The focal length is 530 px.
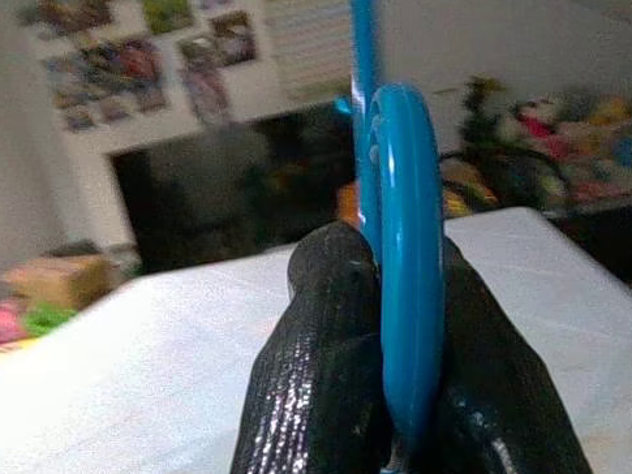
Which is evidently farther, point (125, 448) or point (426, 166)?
point (125, 448)

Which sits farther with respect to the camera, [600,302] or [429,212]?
[600,302]

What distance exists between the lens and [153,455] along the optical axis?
1.338ft

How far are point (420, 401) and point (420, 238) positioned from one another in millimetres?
19

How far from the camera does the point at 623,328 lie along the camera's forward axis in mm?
431

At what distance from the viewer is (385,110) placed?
0.069 m

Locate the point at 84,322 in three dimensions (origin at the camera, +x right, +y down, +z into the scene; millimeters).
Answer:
(-362, 133, 843)

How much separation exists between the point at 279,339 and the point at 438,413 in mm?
21

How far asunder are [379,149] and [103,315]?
87.6 centimetres

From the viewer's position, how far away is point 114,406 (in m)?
0.511

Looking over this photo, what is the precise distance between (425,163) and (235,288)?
2.589 ft

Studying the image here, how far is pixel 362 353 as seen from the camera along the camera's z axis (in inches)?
2.40

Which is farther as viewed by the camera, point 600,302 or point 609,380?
point 600,302

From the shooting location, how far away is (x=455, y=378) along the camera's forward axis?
60 mm

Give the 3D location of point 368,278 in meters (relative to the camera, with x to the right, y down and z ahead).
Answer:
(0.007, 0.006, 0.073)

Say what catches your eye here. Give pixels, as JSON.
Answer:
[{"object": "lined chart", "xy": [305, 38]}]

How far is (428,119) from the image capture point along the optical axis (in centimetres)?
6.8

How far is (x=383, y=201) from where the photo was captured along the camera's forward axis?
0.064 m
